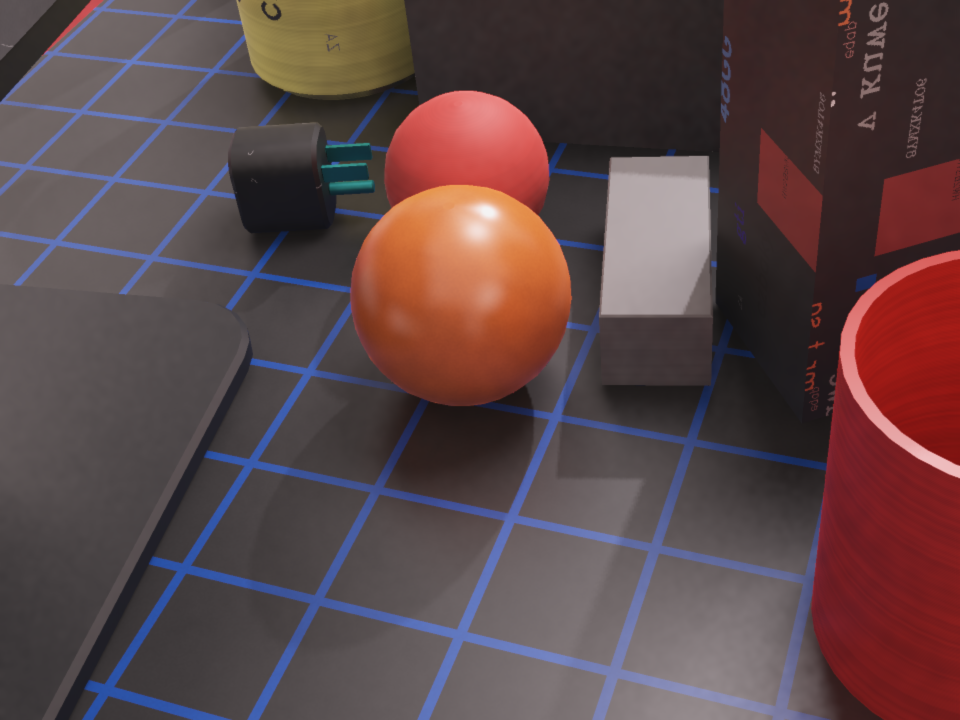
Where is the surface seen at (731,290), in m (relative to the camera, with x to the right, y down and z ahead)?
(0.080, -0.022, 0.427)

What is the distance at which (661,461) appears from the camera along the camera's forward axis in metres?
0.395

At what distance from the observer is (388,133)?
0.541 meters

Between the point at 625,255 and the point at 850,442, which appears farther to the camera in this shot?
the point at 625,255

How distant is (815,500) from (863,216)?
8.1cm

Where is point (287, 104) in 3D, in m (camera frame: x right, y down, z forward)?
(-0.081, -0.107, 0.565)

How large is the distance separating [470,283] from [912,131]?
0.402ft

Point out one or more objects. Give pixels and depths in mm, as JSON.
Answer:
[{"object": "block", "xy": [657, 273], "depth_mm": 414}, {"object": "plug", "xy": [293, 176], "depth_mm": 474}]

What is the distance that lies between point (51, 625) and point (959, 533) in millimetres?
231

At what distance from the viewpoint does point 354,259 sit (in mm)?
482

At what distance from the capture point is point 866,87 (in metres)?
0.327

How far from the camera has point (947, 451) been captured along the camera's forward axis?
0.355 meters

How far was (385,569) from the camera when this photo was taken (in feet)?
1.231

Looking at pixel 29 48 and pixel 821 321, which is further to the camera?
pixel 29 48

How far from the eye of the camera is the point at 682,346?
406mm

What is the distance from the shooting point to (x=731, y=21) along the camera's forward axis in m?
0.370

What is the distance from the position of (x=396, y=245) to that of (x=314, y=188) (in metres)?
0.104

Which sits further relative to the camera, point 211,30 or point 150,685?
point 211,30
